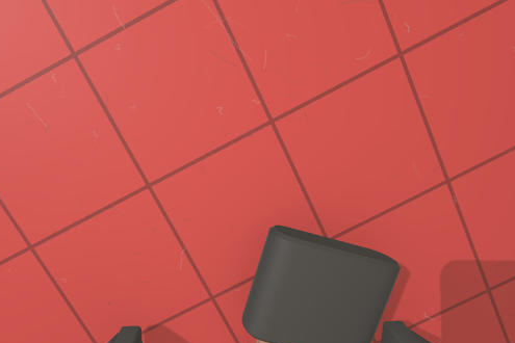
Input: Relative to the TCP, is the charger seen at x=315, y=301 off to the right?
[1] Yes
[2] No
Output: [1]
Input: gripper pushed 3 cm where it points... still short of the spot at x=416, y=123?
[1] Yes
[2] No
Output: [2]
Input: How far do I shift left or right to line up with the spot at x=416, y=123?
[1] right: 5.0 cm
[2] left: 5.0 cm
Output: [1]
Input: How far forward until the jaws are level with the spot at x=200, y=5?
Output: 1.4 cm
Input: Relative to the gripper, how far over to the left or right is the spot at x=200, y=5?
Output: left: 2.0 cm
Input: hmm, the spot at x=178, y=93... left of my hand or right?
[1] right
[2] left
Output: [2]
